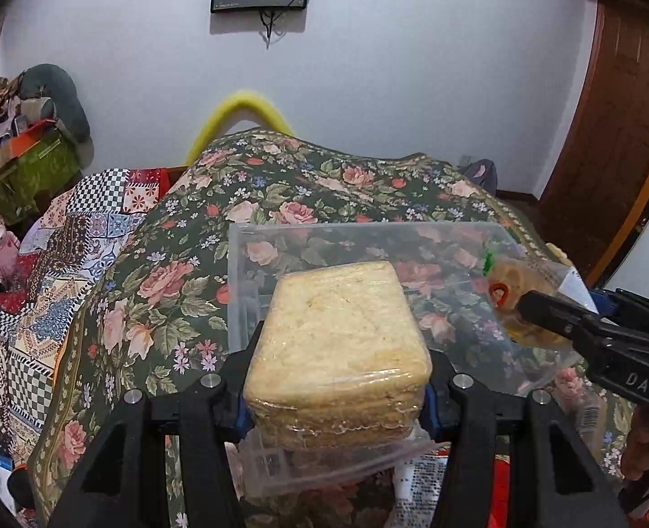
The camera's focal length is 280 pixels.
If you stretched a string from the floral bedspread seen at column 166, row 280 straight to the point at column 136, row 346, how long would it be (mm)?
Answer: 76 mm
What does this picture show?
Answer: Black gripper jaws are around a plastic-wrapped stack of flat, pale yellow food, with a clear plastic container behind it on a floral cloth.
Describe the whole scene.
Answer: A dark green floral cloth covers a surface in a room with pale walls and a brown wooden door. In front, a black gripper is around a wrapped stack of pale food near a clear plastic container, and another black gripper is on the right by a clear package. A patchwork-patterned fabric lies on the left, and a curved yellow object stands out against the wall.
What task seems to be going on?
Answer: Handling packaged food with grippers
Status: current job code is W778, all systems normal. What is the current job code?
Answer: The current job code is W778.
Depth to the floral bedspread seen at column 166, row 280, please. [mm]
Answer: 241 mm
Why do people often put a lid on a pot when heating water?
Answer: A lid traps heat and steam, so the water boils faster and uses less energy.
